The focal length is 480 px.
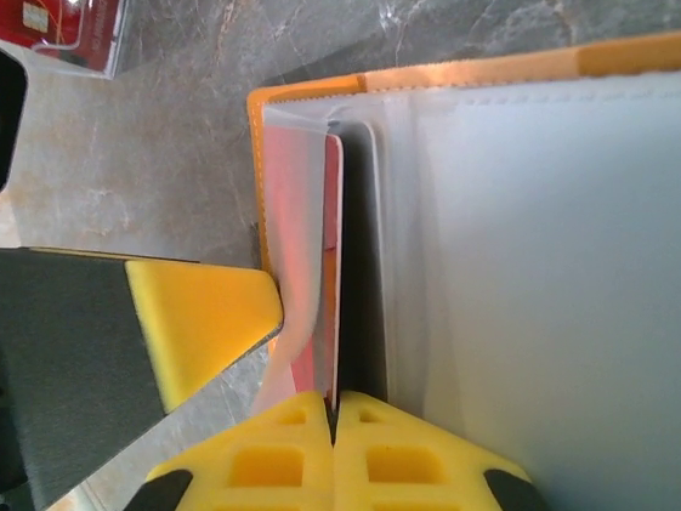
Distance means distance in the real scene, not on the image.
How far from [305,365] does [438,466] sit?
0.170 feet

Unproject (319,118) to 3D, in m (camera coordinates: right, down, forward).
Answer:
(-0.004, -0.029, 0.100)

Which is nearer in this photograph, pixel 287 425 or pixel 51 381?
pixel 287 425

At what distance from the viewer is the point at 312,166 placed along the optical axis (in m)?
0.100

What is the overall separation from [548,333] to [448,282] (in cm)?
1.7

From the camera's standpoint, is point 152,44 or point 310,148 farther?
point 152,44

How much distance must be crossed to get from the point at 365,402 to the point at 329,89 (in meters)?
0.066

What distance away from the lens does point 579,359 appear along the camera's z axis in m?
0.069

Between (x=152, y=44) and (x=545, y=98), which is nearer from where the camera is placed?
(x=545, y=98)

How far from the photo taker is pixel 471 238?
76 mm

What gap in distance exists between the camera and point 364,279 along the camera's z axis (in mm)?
93

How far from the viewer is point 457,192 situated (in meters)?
0.077

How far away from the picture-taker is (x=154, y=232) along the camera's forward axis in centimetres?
21.3

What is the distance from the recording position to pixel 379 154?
8.7cm

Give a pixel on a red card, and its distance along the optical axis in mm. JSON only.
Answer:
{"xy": [333, 266], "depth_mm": 95}

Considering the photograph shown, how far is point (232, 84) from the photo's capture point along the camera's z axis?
139 mm

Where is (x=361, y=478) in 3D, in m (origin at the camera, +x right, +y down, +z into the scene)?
(0.003, 0.029, 0.062)

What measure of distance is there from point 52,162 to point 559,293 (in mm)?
364
